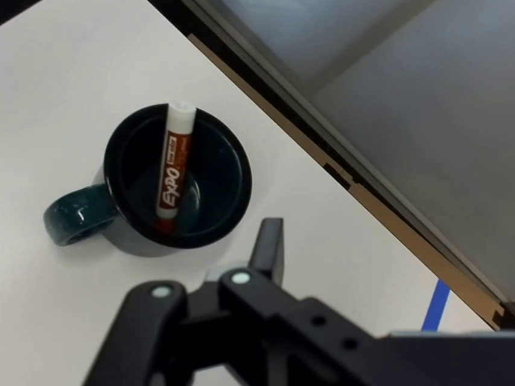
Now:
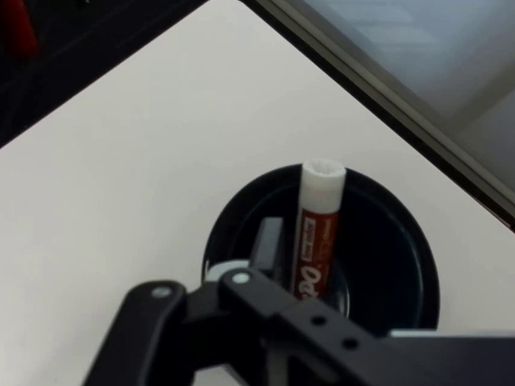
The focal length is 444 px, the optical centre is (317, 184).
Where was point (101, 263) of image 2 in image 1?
[11, 169]
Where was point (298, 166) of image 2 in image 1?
[166, 104]
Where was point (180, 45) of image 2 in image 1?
[67, 5]
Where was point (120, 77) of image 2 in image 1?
[16, 27]
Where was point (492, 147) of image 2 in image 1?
[340, 108]
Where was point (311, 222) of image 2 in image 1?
[174, 139]
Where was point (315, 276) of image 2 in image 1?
[176, 174]
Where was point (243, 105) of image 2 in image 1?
[121, 58]
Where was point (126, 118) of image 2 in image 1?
[24, 61]
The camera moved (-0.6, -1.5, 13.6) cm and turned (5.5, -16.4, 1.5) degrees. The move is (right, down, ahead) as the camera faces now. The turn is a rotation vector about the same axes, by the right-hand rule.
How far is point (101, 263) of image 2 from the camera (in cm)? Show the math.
In image 1: (11, 169)
Lens distortion: small
With the camera's turn undone = (11, 169) rotated by (-5.5, 16.4, -1.5) degrees = (171, 217)
Shift in x = 171 − 101 = 70 px
Pixels from centre = 171 − 317 = -146 px
Depth = (focal length × move right − pixels from centre × move ahead) ÷ shift = (444 × (-0.6) − (-146) × 13.6) ÷ 70 = (-266.4 − (-1985.6)) ÷ 70 = 1719.2 ÷ 70 = 24.6 cm
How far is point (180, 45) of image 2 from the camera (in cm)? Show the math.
In image 1: (67, 5)
Lens distortion: small
With the camera's turn undone = (67, 5) rotated by (-5.5, 16.4, -1.5) degrees = (216, 73)
Shift in x = 216 − 180 = 36 px
Pixels from centre = 216 − 317 = -101 px
Depth = (focal length × move right − pixels from centre × move ahead) ÷ shift = (444 × (-0.6) − (-101) × 13.6) ÷ 36 = (-266.4 − (-1373.6)) ÷ 36 = 1107.2 ÷ 36 = 30.8 cm
